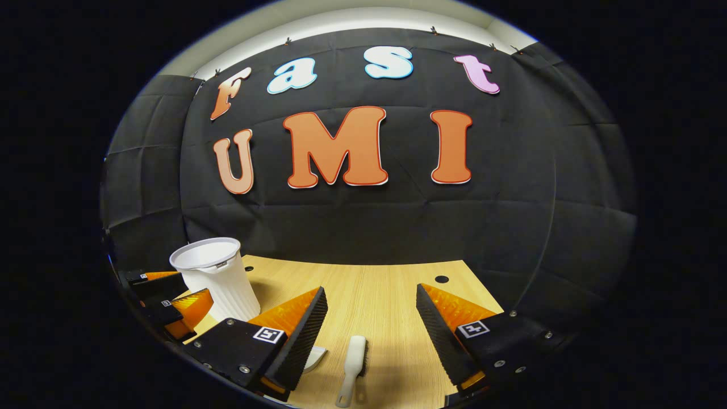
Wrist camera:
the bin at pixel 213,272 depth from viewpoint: 0.288 meters
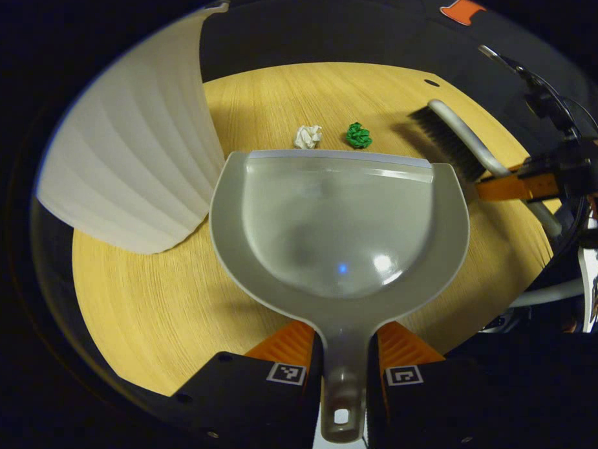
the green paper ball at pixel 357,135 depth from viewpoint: 0.234 meters
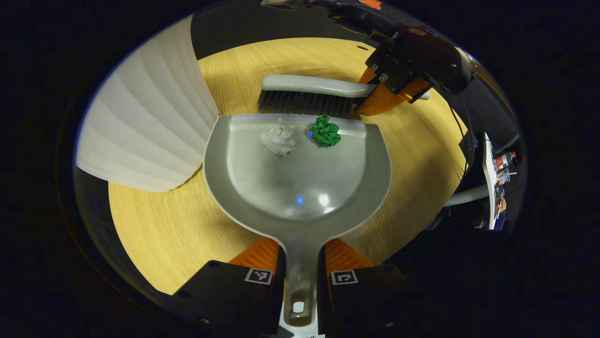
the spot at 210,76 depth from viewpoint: 0.223 meters
